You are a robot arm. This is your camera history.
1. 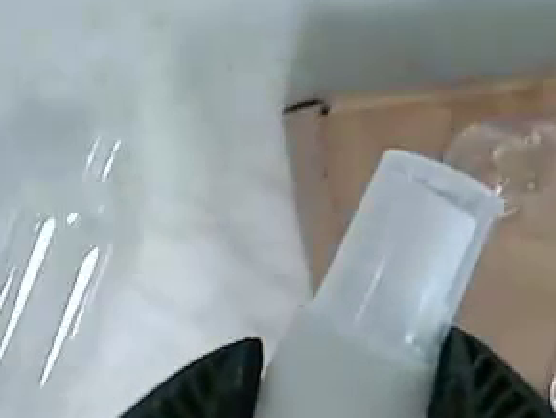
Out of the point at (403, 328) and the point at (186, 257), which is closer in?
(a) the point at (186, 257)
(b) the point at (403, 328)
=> b
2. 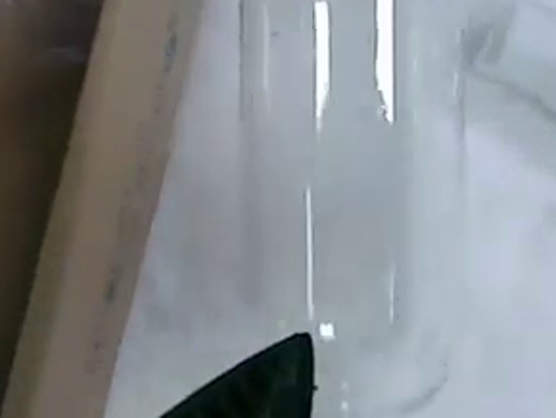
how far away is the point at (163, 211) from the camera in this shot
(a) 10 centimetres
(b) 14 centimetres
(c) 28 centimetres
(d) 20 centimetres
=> d
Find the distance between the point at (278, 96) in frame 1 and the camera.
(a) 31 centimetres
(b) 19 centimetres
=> a
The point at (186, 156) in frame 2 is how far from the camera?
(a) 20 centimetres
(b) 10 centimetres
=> a
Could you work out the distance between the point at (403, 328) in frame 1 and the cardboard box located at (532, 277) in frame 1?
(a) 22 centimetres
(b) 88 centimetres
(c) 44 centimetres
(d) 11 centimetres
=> a
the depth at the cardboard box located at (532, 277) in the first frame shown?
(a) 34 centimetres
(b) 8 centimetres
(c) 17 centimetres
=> a
